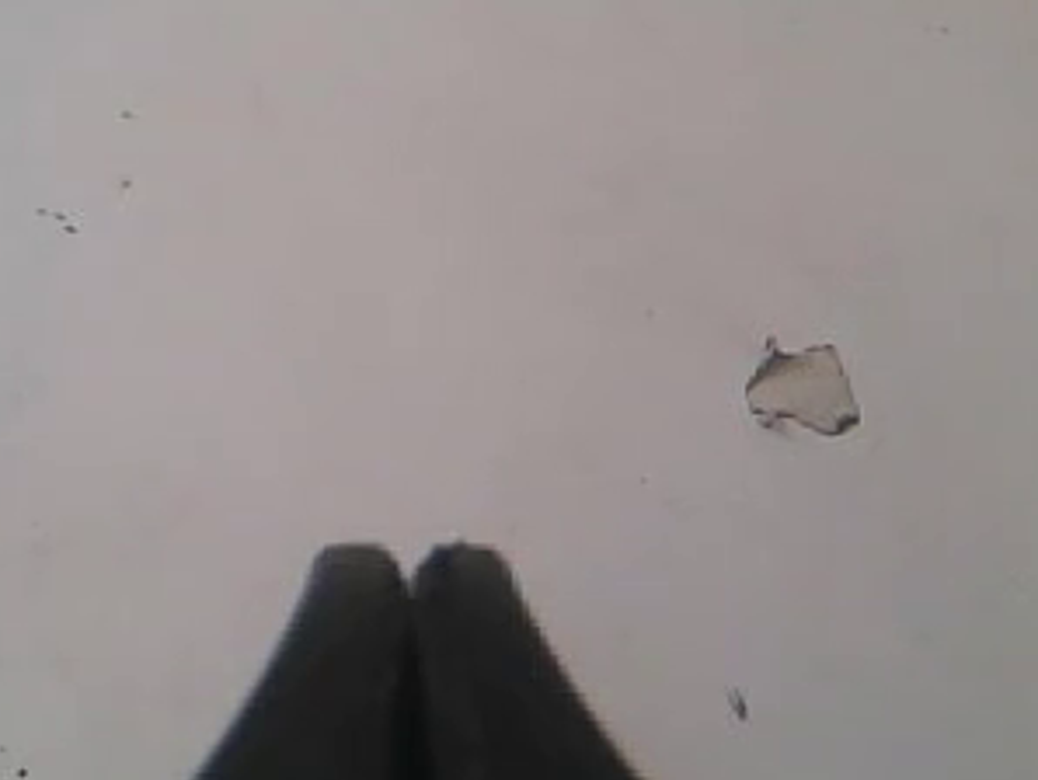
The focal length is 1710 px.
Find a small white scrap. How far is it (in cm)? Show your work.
Location: (795, 388)
Edges: (751, 381), (851, 392)
Size in the image = √((851 − 751)² + (392 − 381)²) = 101 px
Physical size ≈ 1.9 cm
Depth = focal length × physical size ÷ size in the image = 1710 × 1.9 ÷ 101 = 32.2 cm
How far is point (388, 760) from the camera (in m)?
0.088
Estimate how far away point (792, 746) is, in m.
0.262
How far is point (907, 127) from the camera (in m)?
0.375
